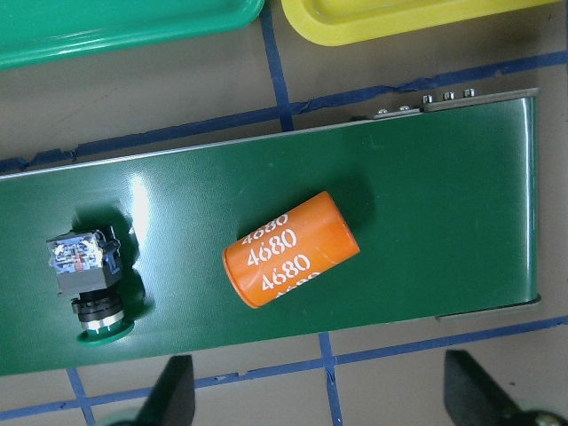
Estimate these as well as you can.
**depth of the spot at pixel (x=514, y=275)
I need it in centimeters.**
29.8 cm

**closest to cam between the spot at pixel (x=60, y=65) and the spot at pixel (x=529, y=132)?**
the spot at pixel (x=529, y=132)

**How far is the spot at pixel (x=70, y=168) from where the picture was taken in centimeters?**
27.7 cm

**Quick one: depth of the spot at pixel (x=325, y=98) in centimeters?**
33.4 cm

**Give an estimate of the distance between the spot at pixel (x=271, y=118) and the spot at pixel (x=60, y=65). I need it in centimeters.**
17.1 cm

